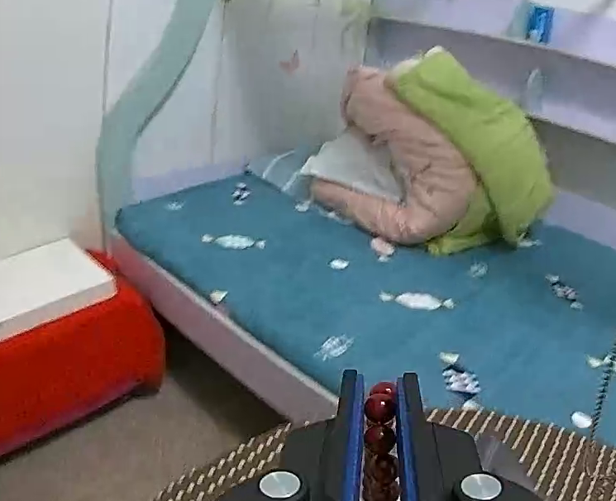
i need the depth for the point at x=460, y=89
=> Around 1.37 m.
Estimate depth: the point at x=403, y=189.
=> Around 1.39 m.
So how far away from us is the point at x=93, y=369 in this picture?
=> Around 1.18 m.
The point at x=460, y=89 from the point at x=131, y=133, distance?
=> Around 0.96 m.
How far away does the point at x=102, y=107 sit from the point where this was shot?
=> Around 1.31 m.
